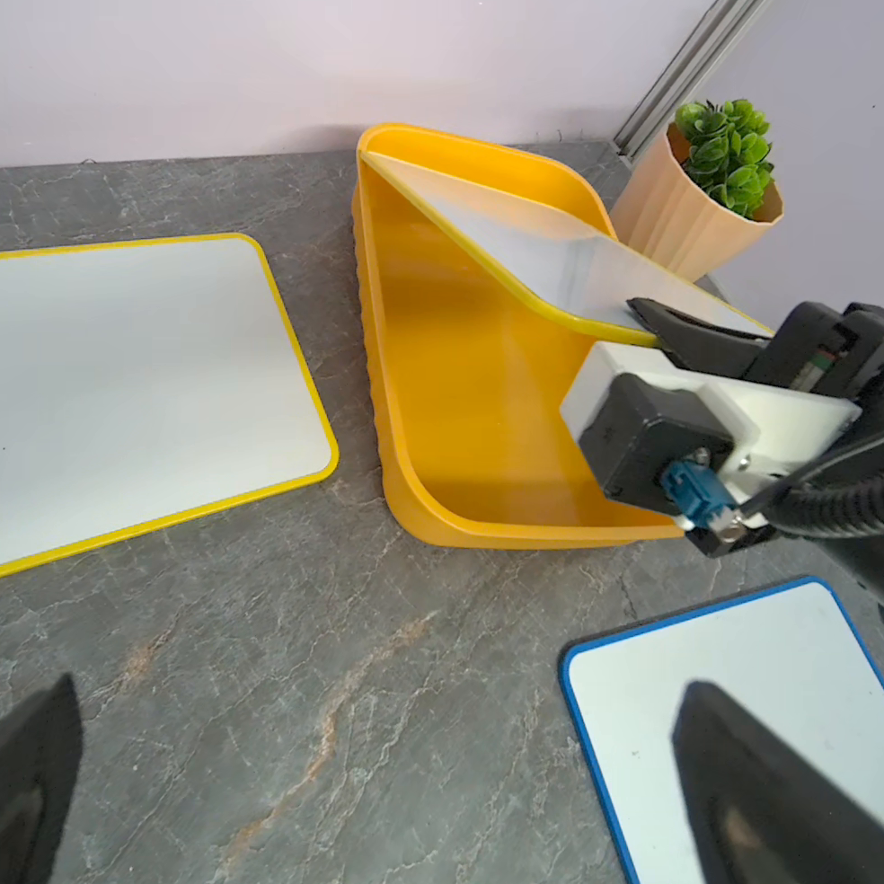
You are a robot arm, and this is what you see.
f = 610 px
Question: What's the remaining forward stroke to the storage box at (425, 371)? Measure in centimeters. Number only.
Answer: 38.2

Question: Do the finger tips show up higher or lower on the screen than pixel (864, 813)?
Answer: higher

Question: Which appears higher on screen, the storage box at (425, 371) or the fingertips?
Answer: the storage box at (425, 371)

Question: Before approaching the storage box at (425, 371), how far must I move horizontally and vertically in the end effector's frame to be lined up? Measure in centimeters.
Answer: right 5.3 and down 12.9

